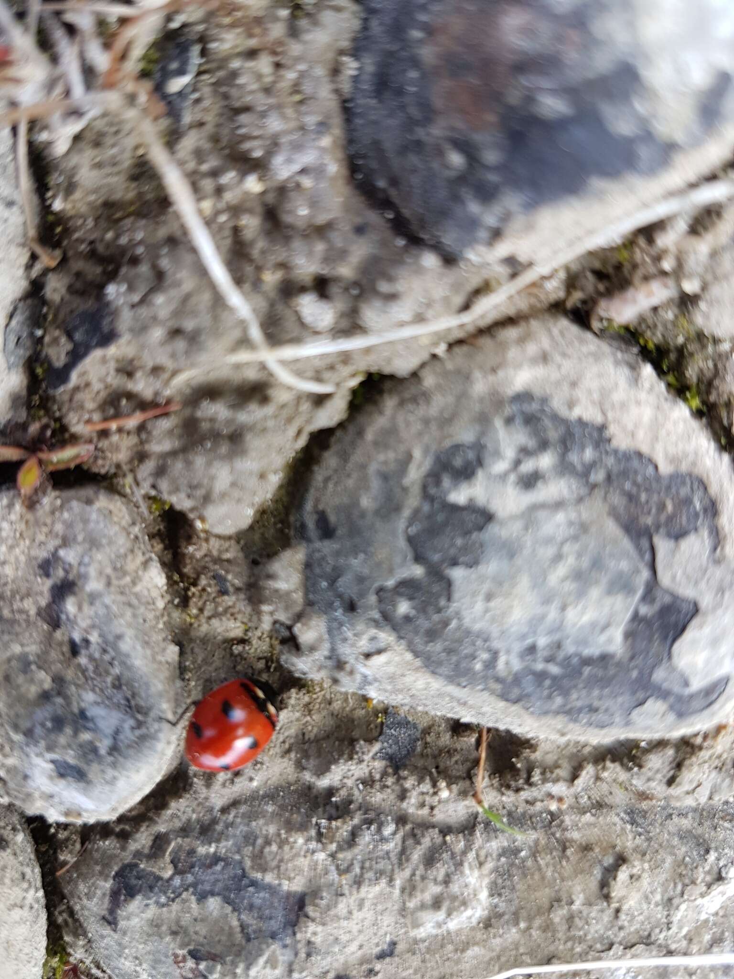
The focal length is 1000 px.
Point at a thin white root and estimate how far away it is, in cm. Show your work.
Position in the image: (212, 254)
Edges: (136, 113), (310, 393)
Span in the image = √((310 - 136)² + (393 - 113)²) = 330 px
True span ≈ 2.0 cm
Distance = focal length · true span / span in the image = 1000 · 2.0 / 330 = 6.1 cm
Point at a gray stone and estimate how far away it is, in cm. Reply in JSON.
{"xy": [398, 739], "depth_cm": 8.3}
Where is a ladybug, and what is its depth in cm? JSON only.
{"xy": [230, 726], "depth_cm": 7.4}
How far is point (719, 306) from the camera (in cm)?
6.5
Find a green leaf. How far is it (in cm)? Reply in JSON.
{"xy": [66, 456], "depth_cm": 6.9}
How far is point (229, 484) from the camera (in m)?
0.07
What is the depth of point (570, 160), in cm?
5.8
